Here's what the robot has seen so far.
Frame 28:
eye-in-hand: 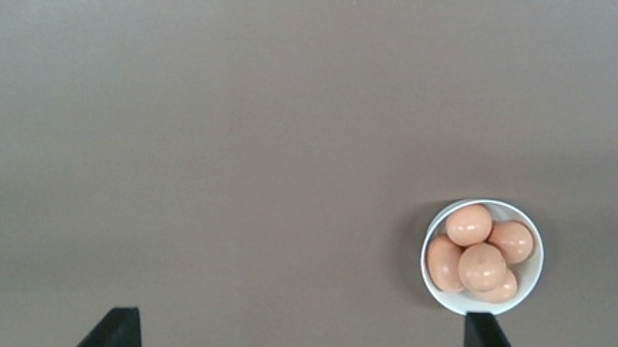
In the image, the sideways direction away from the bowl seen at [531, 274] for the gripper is left.
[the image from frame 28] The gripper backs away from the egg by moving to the left.
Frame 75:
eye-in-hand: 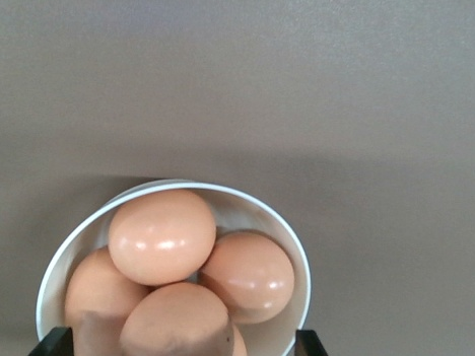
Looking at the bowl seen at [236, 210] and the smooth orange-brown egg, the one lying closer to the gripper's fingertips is the smooth orange-brown egg.
